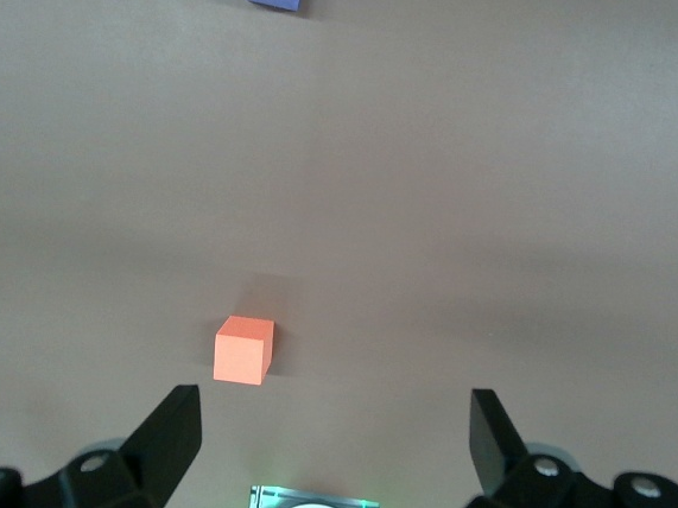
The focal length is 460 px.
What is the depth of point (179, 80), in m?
0.55
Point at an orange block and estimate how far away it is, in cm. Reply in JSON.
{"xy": [244, 340], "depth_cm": 56.5}
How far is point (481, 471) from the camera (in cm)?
13.2
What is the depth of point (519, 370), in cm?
63.2
